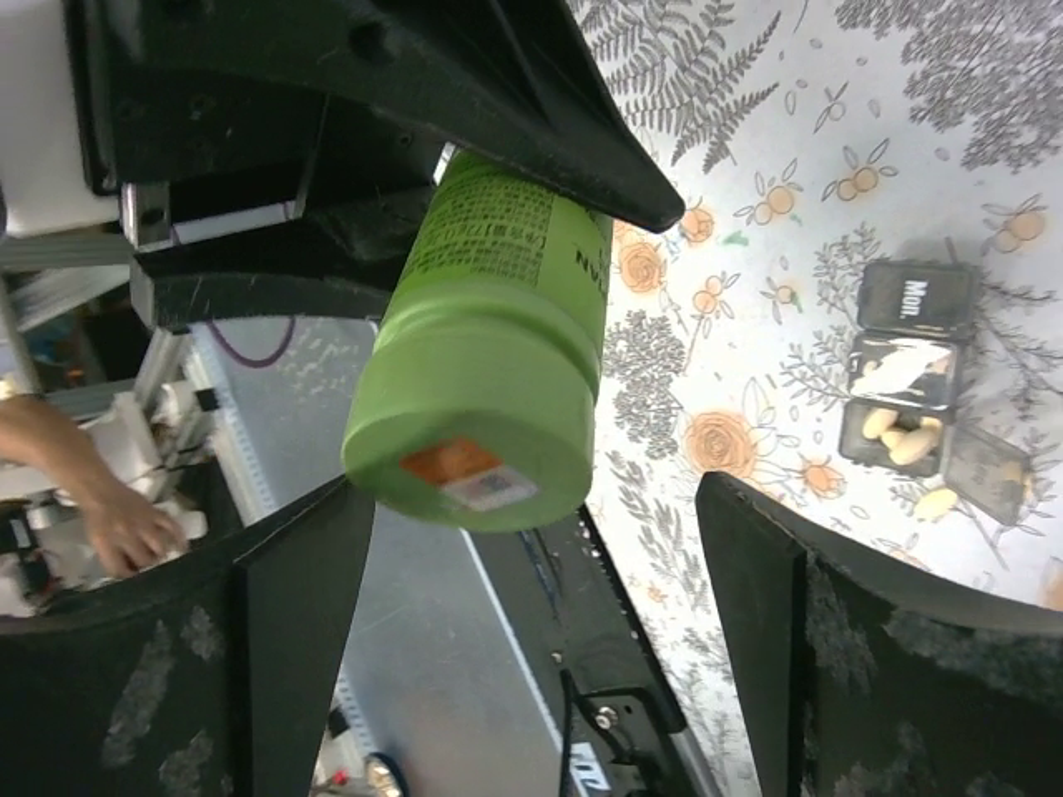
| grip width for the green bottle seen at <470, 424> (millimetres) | 47 |
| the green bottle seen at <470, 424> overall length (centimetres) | 7.9 |
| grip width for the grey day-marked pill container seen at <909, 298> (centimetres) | 2.7 |
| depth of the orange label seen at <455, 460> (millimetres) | 123 |
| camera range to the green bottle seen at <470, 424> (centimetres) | 11.5 |
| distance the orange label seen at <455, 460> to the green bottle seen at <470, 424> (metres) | 0.012 |
